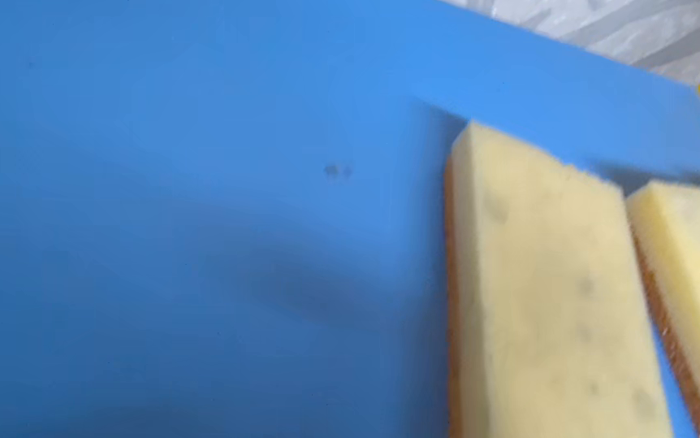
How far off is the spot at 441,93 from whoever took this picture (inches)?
8.4 in
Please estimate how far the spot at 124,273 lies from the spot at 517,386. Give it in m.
0.099 m
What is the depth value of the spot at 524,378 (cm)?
14.0 cm
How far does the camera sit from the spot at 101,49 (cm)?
15.5 cm
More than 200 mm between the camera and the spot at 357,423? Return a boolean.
False
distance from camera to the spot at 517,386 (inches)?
5.4 in
